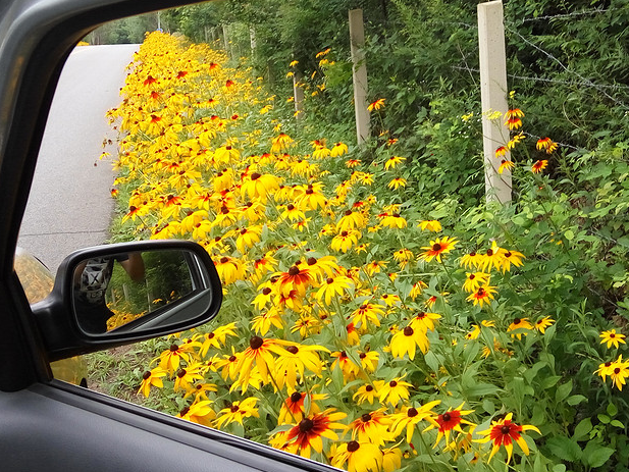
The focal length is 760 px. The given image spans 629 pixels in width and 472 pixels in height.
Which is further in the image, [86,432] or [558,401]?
[558,401]

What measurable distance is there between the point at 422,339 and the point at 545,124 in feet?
6.37

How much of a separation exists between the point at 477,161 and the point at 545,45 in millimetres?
795

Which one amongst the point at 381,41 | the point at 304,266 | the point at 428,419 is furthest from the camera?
the point at 381,41

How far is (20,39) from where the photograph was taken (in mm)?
1001

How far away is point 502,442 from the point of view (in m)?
1.60

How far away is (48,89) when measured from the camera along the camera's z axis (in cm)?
108

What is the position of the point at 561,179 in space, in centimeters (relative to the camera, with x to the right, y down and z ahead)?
(117, -27, 352)

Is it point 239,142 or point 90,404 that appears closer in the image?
point 90,404

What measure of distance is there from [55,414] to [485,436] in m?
0.92

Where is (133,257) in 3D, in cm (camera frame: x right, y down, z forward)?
(-34, 4, 146)

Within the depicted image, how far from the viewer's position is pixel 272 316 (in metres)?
2.32

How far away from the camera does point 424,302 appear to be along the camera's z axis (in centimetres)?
277

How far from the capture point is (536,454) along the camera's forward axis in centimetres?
186

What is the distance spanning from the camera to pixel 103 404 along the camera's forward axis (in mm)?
1259

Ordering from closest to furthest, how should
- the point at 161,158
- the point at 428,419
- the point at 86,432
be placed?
the point at 86,432 → the point at 428,419 → the point at 161,158

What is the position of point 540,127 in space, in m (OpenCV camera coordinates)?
(1.13, -0.54, 3.70)

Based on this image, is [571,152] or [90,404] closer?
[90,404]

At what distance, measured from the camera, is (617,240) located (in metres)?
2.62

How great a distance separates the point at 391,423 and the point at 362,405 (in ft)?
1.69

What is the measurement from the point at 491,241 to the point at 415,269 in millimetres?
373

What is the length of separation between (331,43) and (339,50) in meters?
0.22

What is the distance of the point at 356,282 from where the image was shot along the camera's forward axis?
272 cm
